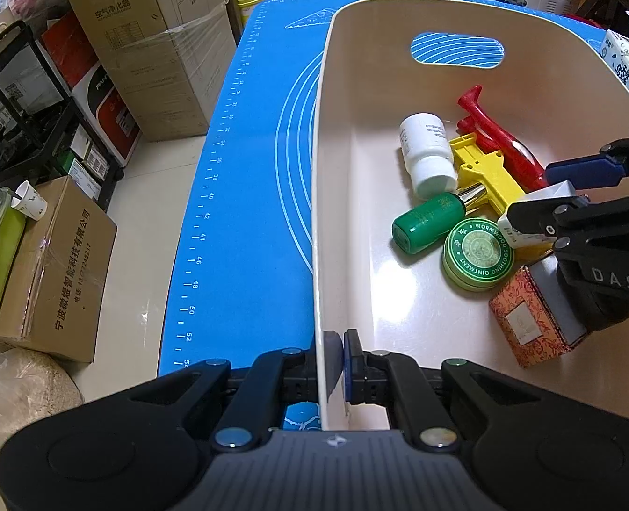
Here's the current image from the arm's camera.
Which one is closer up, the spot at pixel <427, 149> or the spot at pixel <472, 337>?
The spot at pixel <472, 337>.
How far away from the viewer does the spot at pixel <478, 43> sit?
About 13.9 in.
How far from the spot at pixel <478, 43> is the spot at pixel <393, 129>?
About 9.0 in.
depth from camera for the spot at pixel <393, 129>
About 11.2 in.
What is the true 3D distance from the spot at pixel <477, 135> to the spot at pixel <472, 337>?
About 6.4 in.
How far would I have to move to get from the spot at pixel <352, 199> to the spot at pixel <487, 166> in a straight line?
About 4.2 in.
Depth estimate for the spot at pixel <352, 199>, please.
About 9.9 in.
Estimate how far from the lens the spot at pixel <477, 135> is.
About 9.8 in.
